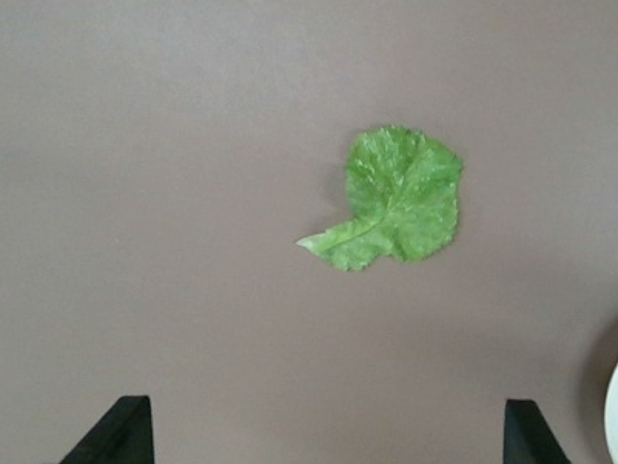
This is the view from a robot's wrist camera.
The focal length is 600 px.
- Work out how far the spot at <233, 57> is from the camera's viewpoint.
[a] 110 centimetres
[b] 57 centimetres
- b
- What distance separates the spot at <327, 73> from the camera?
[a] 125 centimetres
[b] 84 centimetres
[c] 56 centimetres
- c
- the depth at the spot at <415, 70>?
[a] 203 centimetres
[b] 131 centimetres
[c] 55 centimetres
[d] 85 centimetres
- c
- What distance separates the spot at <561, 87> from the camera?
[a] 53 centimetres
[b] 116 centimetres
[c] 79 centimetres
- a
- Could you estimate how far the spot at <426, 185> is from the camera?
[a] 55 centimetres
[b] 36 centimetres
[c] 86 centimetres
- a
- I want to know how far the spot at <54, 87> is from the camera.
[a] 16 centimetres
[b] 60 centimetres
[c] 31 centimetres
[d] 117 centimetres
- b
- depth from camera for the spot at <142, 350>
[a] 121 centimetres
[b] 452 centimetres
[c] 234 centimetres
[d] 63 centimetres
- d
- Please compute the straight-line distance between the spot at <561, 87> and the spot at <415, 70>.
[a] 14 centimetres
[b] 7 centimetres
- a
